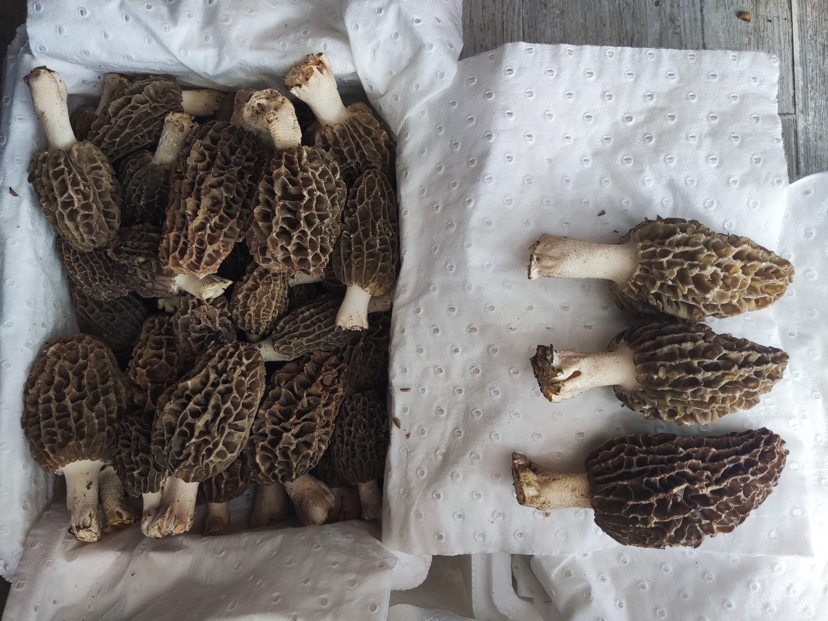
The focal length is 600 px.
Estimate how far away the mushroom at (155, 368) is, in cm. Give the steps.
Edges: (171, 321), (136, 414)
Actual span ~ 5.7 cm
Span in the image = sqrt((171 - 136)**2 + (414 - 321)**2) = 99 px
Distance = focal length * actual span / span in the image = 600 * 5.7 / 99 = 34.5 cm
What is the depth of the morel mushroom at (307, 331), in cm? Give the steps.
Edges: (256, 345), (339, 307)
Actual span ~ 5.5 cm
Span in the image = sqrt((339 - 256)**2 + (345 - 307)**2) = 91 px
Distance = focal length * actual span / span in the image = 600 * 5.5 / 91 = 36.3 cm
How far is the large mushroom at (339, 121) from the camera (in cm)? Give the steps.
Edges: (295, 66), (393, 184)
Actual span ~ 8.0 cm
Span in the image = sqrt((393 - 295)**2 + (184 - 66)**2) = 153 px
Distance = focal length * actual span / span in the image = 600 * 8.0 / 153 = 31.4 cm
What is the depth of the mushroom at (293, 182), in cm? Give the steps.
Edges: (276, 90), (284, 273)
Actual span ~ 9.1 cm
Span in the image = sqrt((284 - 276)**2 + (273 - 90)**2) = 183 px
Distance = focal length * actual span / span in the image = 600 * 9.1 / 183 = 29.8 cm
